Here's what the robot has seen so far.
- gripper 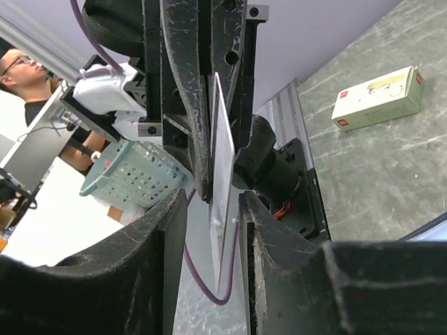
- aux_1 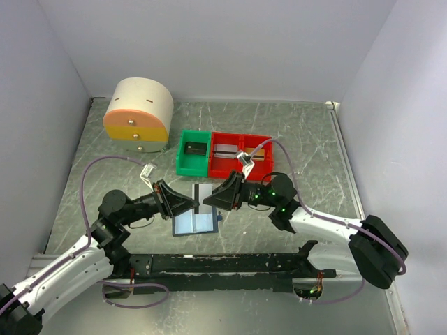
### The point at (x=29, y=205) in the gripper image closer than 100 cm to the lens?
No.

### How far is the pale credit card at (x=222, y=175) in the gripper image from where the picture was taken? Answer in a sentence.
The photo places the pale credit card at (x=222, y=175) in the gripper image at a depth of 13.5 cm.

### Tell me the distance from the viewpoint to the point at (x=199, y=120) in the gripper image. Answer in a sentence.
The point at (x=199, y=120) in the gripper image sits 17.6 cm from the camera.

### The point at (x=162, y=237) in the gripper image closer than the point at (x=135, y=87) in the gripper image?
Yes.

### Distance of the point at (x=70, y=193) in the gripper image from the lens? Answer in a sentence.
The photo places the point at (x=70, y=193) in the gripper image at a depth of 297.9 cm.

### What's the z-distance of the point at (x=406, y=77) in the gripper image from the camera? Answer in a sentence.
The range from the camera to the point at (x=406, y=77) in the gripper image is 42.0 cm.

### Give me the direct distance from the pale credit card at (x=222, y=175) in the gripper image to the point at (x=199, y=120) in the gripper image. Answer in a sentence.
The actual distance between the pale credit card at (x=222, y=175) in the gripper image and the point at (x=199, y=120) in the gripper image is close to 5.1 cm.

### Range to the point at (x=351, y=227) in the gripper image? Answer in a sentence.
The distance from the camera to the point at (x=351, y=227) in the gripper image is 40.4 cm.

